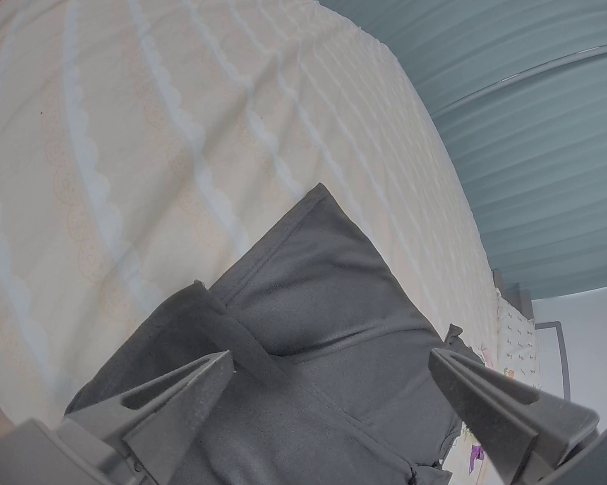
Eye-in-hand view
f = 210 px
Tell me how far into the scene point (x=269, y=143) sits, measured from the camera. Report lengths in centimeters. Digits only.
20.3
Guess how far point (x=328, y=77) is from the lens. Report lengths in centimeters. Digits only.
31.8
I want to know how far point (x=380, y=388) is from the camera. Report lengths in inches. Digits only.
8.6
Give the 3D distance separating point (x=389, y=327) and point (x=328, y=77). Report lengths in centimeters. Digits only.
40.9
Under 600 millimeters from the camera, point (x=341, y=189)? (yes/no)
Yes
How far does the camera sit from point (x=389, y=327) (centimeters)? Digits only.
24.9
